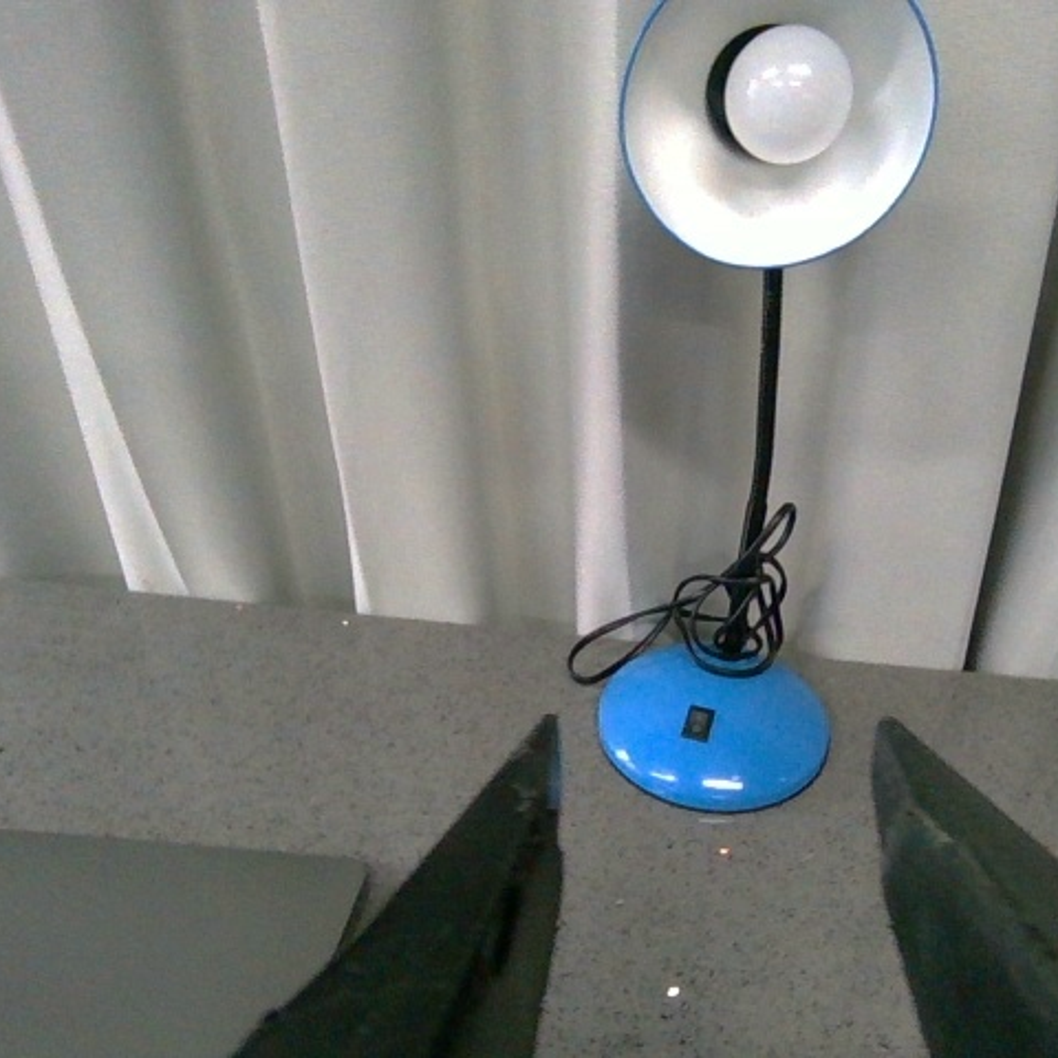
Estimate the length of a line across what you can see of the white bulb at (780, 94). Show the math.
Actual size ≈ 4.6 cm
Opposite edges: (726, 94), (851, 94)
Apparent size = 851 - 726 = 125 px
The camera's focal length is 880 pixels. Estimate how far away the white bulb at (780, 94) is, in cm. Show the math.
Depth = focal length * actual size / apparent size = 880 * 4.6 / 125 = 32.4 cm
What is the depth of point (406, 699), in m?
0.541
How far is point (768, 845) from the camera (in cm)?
45.3
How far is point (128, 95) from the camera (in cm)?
47.1
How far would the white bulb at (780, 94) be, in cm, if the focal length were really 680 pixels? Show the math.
Depth = focal length * actual size / apparent size = 680 * 4.6 / 125 = 25.0 cm
